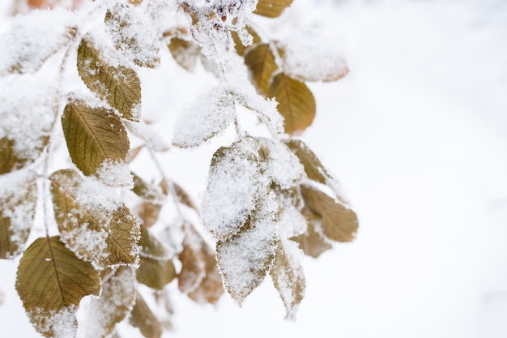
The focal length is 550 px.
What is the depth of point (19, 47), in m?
0.165
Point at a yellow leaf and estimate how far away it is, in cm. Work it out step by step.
Pixel: (93, 224)
Edge pixels: (49, 177), (134, 264)
Span in the image = sqrt((134 - 49)^2 + (264 - 177)^2) = 122 px
True span ≈ 3.8 cm
Depth = focal length * true span / span in the image = 550 * 3.8 / 122 = 17.1 cm
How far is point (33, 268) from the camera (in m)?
0.176
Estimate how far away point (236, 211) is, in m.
0.162
